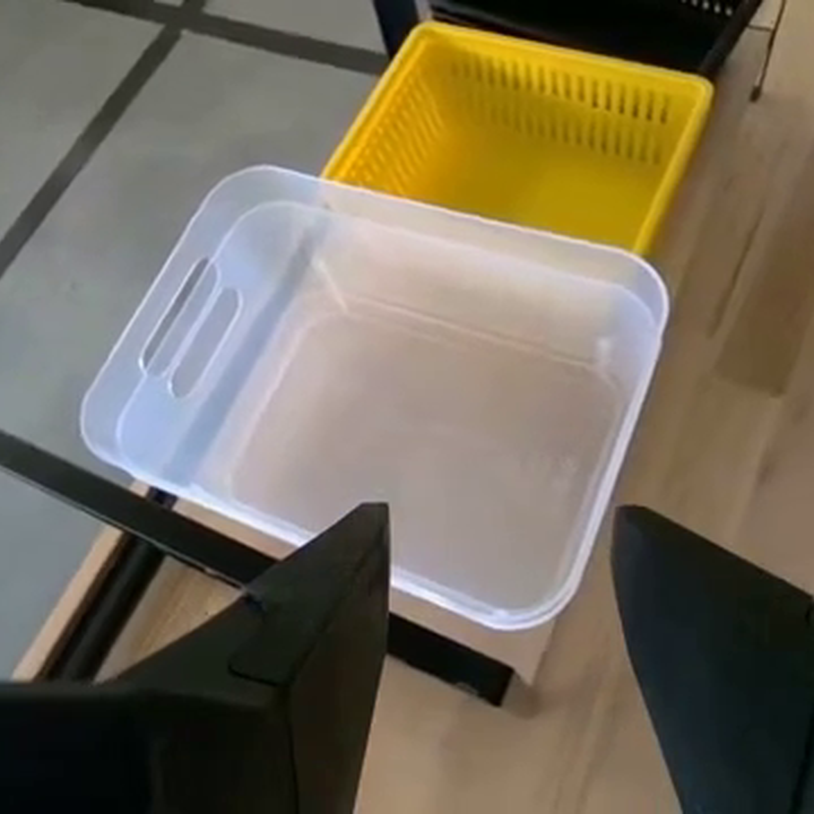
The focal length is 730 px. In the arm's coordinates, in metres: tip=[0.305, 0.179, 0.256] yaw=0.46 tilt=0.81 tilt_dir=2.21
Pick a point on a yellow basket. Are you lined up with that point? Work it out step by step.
Yellow basket: at (516, 132)
Spot straight below the gripper: (577, 691)
Offset right in the image: about -0.010 m
Offset up in the image: about 0.292 m
Image right, in the arm's axes = (cos(yaw), sin(yaw)) = (cos(0.46), sin(0.46)) = (0.896, 0.444)
Image up, in the arm's axes = (-sin(yaw), cos(yaw)) = (-0.444, 0.896)
Move = offset right * image right + offset up * image up = -0.010 * (0.896, 0.444) + 0.292 * (-0.444, 0.896) = (-0.139, 0.257) m
Target = tip + move = (0.305, 0.179) + (-0.139, 0.257) = (0.166, 0.436) m
Length of the move = sqrt((-0.139)^2 + 0.257^2) = 0.292 m
Lined up (within 0.02 m)? 0.292 >= 0.02, so no
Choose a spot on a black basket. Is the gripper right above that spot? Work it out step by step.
Black basket: at (652, 37)
Spot straight below the gripper: (577, 691)
Offset right in the image: about 0.075 m
Offset up in the image: about 0.365 m
Image right, in the arm's axes = (cos(yaw), sin(yaw)) = (cos(0.46), sin(0.46)) = (0.896, 0.444)
Image up, in the arm's axes = (-sin(yaw), cos(yaw)) = (-0.444, 0.896)
Move = offset right * image right + offset up * image up = 0.075 * (0.896, 0.444) + 0.365 * (-0.444, 0.896) = (-0.095, 0.360) m
Target = tip + move = (0.305, 0.179) + (-0.095, 0.360) = (0.210, 0.539) m
Length of the move = sqrt((-0.095)^2 + 0.360^2) = 0.372 m
Lined up (within 0.02 m)? 0.372 >= 0.02, so no
